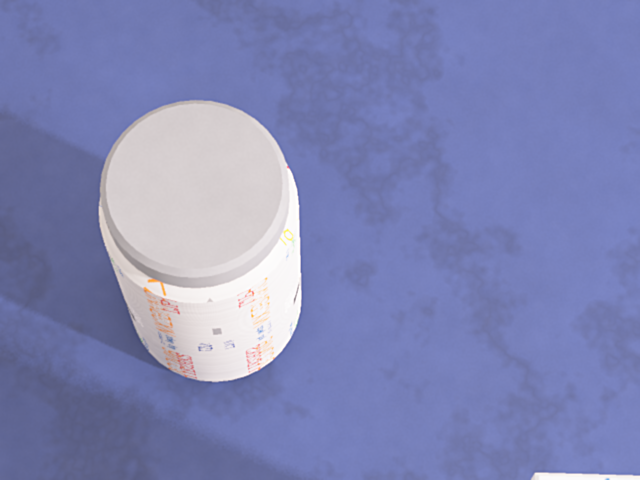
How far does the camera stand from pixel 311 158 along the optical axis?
656 mm

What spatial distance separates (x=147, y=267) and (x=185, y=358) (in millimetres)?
88

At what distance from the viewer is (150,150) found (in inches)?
20.62

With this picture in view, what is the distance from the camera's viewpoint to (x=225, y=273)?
0.52 m

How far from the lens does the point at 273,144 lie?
52.5 cm

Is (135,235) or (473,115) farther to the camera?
(473,115)

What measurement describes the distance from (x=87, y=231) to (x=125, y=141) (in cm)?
12.7

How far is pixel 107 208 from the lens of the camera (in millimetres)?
518

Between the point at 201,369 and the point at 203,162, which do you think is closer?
the point at 203,162

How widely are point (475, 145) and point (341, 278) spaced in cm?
7.4

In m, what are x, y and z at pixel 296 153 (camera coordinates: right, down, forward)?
(-0.009, -0.033, 0.656)

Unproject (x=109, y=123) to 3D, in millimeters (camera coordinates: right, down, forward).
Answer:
(-80, -44, 660)

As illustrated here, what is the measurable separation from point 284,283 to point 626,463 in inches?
5.90

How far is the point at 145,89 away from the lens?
0.67 meters

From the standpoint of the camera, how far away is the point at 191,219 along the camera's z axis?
517mm

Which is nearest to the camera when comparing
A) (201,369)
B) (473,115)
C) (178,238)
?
(178,238)

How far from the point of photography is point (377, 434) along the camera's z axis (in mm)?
621

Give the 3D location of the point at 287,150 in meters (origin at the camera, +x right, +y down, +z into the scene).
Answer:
(-0.012, -0.034, 0.657)

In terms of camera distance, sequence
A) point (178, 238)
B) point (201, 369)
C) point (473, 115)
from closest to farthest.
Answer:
point (178, 238) < point (201, 369) < point (473, 115)

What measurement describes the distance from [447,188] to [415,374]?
0.07m

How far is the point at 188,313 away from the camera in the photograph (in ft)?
1.77

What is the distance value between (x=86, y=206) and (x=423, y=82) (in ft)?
0.45

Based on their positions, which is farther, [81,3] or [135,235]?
[81,3]
